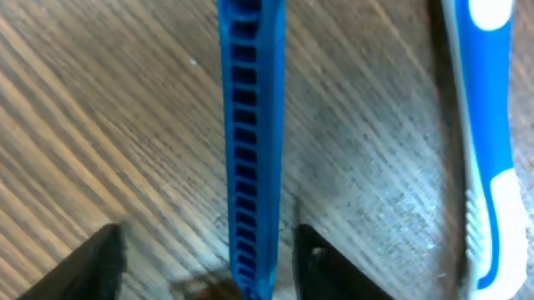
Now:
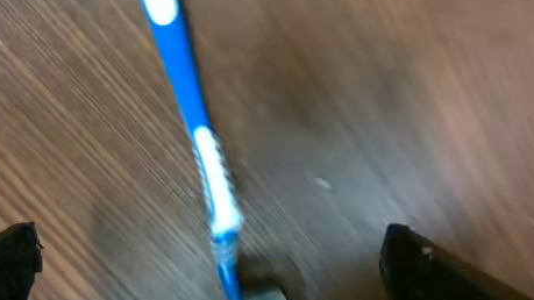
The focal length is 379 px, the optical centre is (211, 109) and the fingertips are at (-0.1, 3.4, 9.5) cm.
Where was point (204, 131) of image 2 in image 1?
[505, 175]
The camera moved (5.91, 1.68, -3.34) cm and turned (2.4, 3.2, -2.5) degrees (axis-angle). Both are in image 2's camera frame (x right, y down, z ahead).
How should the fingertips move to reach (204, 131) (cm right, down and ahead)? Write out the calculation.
Same point in image 1: (505, 175)
Lens distortion: small
Corrected for the turn = (505, 175) rotated by (-2.4, -3.2, 2.5) degrees = (471, 200)
Disparity in x = 471 - 204 = 267 px
Pixels from centre = 471 - 211 = 260 px
Depth = (focal length * move right - pixels from centre * move ahead) / disparity = (379 * 5.91 - 260 * (-3.34)) / 267 = (2239.89 - (-868.4)) / 267 = 3108.29 / 267 = 11.6 cm
Right of the camera = (x - centre x) * depth / focal length = (204 - 211) * 11.6 / 379 = -0.2 cm
Down from the camera = (y - centre y) * depth / focal length = (131 - 109) * 11.6 / 379 = 0.7 cm
From the fingertips = (right, down, depth) - fingertips = (-0.2, 0.7, 11.6) - (-0.1, 3.4, 9.5) = (-0.1, -2.7, 2.1) cm
If I closed now, would that point be between the fingertips? no
